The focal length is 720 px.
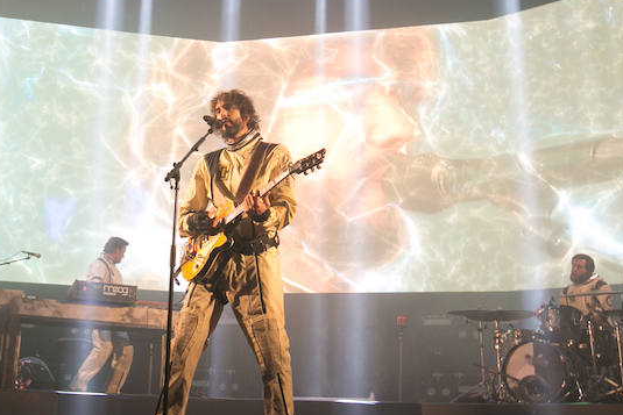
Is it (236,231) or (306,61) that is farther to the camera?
(306,61)

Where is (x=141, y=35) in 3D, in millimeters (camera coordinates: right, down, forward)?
(-2353, -2387, 9769)

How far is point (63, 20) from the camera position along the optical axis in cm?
1003

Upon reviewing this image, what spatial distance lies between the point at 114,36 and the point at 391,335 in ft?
18.5

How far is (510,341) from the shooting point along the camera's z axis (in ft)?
25.1

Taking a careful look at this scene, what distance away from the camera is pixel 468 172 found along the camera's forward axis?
9211mm

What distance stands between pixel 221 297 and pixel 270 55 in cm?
668

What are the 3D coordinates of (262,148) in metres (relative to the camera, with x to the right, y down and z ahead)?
(-0.28, -0.33, 4.02)

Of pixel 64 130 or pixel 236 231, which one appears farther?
pixel 64 130

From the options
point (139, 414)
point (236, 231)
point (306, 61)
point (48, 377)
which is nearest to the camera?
point (236, 231)

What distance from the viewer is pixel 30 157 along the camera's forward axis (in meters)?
9.00

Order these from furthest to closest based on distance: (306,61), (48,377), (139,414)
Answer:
1. (306,61)
2. (48,377)
3. (139,414)

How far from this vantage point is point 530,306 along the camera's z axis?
31.1 ft

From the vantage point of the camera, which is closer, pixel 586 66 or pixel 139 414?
pixel 139 414

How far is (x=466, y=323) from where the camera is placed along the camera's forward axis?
952 cm

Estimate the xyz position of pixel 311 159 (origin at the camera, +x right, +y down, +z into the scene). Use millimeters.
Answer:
(-5, -248, 3767)

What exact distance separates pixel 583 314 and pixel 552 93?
3.10 meters

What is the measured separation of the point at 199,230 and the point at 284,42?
6761 mm

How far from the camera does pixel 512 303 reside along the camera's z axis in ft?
32.9

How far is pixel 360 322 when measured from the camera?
1010 centimetres

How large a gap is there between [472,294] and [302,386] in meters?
2.67

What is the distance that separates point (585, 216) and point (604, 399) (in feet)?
8.24

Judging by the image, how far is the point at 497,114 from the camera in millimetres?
9178
